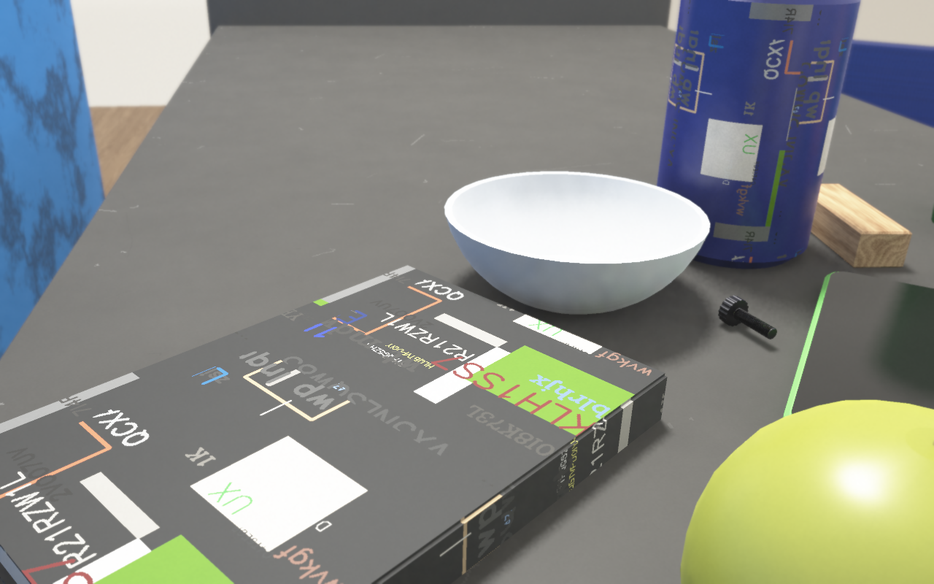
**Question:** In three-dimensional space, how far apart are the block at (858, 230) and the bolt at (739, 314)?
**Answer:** roughly 4.1 in

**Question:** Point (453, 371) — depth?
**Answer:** roughly 10.5 in

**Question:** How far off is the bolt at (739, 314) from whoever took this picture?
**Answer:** roughly 13.1 in

